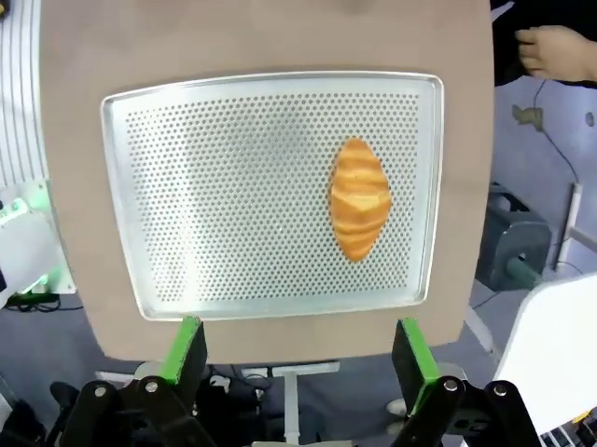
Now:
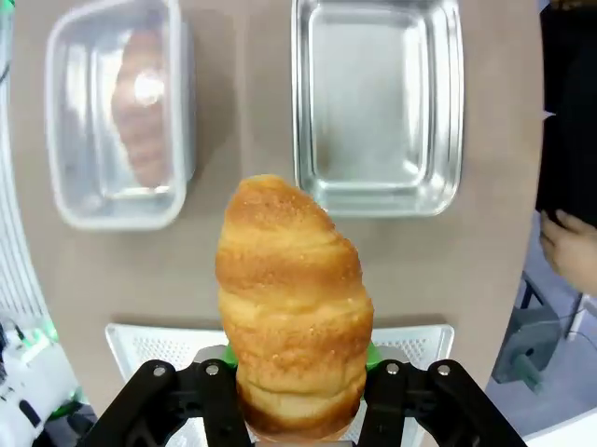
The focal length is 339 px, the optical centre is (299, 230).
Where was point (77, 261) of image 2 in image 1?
[87, 44]
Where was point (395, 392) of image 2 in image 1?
on the gripper
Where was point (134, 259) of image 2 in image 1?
[145, 25]
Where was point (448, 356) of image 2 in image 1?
[443, 116]
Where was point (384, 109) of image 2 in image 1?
out of view
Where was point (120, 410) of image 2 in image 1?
on the gripper
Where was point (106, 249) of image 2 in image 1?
[119, 23]
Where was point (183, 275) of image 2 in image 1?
[189, 31]
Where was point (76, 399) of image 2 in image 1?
[50, 288]
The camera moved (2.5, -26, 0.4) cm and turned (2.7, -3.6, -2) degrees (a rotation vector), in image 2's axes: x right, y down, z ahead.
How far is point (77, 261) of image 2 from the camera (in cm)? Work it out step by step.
In image 1: (87, 44)
Lens distortion: too large to triangulate
Depth ~ 33.5 cm
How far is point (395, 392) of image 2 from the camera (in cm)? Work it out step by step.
In image 1: it moves with the camera, so can't triangulate
Depth ~ 8.9 cm
